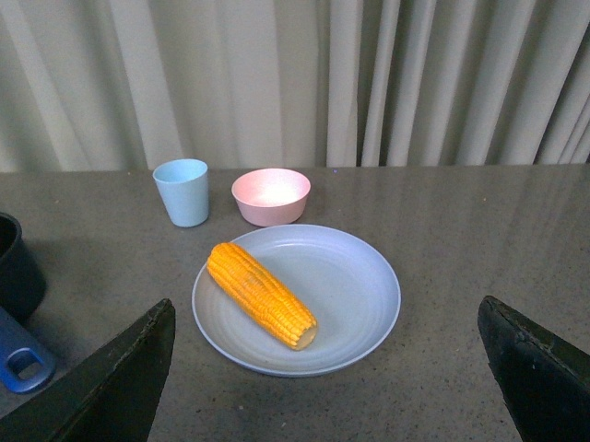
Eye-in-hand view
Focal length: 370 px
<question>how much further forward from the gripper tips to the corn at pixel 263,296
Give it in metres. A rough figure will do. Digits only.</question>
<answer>0.21</answer>
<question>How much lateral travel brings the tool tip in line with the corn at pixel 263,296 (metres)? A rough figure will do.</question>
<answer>left: 0.04</answer>
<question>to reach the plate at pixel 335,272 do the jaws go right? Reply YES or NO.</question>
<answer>YES</answer>
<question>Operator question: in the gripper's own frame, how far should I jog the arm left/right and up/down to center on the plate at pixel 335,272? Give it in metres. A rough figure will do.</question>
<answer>right: 0.04, down: 0.21</answer>
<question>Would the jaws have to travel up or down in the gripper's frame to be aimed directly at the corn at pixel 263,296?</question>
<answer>down</answer>
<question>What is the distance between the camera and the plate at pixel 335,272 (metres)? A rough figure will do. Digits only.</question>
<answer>0.46</answer>
